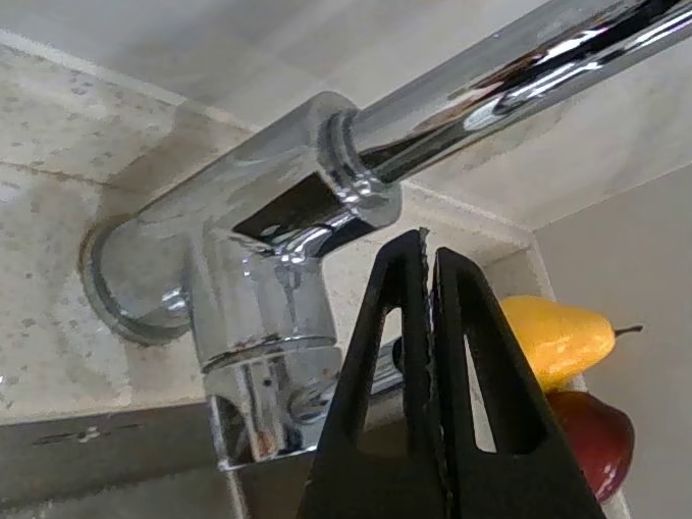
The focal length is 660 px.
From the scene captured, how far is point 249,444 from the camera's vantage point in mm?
224

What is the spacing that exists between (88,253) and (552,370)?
357 mm

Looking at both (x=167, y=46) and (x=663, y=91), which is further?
(x=663, y=91)

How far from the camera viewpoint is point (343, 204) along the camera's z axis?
0.22 m

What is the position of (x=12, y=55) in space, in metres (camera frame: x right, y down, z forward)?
(-0.102, -0.062, 0.205)

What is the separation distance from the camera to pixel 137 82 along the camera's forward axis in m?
0.23

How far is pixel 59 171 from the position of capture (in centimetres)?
25.2

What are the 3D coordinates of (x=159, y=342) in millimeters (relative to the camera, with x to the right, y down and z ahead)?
(-74, 33, 263)

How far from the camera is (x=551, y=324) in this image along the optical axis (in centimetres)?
49.9

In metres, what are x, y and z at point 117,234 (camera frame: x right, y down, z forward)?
(-0.088, -0.010, 0.256)

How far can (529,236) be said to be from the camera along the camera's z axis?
1.874ft

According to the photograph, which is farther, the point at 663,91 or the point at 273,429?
the point at 663,91

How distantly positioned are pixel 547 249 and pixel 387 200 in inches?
15.19

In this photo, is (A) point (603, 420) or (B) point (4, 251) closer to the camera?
(B) point (4, 251)

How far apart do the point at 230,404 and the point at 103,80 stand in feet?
0.39

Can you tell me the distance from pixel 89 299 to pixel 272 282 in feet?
0.24

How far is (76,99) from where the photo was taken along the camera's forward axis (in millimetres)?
226

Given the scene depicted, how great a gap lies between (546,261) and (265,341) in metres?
0.40

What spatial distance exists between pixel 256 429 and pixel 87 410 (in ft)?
0.20

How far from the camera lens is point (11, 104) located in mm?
218

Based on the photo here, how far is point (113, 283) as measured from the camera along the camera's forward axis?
0.26m
